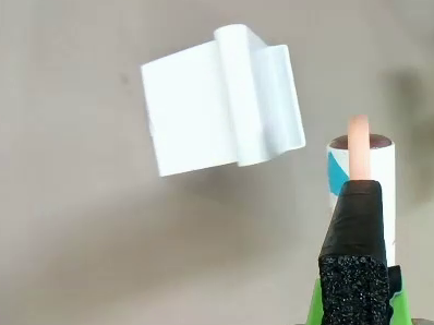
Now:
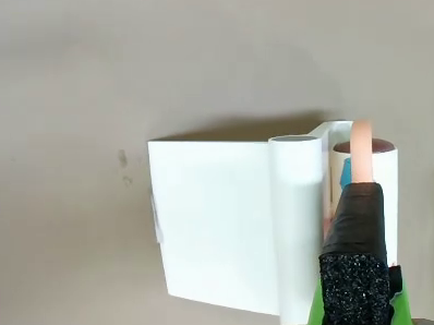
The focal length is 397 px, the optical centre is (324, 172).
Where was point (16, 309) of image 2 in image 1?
[46, 200]
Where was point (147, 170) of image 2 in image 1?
[142, 86]
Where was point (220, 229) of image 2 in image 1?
[192, 107]
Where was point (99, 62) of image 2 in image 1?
[106, 21]
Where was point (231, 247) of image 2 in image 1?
[200, 117]
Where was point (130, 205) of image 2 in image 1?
[131, 111]
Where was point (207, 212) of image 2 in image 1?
[183, 98]
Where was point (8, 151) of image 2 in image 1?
[46, 81]
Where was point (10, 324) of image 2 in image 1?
[40, 215]
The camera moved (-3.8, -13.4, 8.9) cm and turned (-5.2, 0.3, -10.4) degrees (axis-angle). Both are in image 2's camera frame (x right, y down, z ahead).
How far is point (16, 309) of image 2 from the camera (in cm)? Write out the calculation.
Match in image 1: (46, 200)
Lens distortion: too large to triangulate
Estimated depth ≈ 19.2 cm
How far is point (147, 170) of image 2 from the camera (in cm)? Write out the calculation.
Match in image 1: (142, 86)
Lens distortion: too large to triangulate
Estimated depth ≈ 22.8 cm
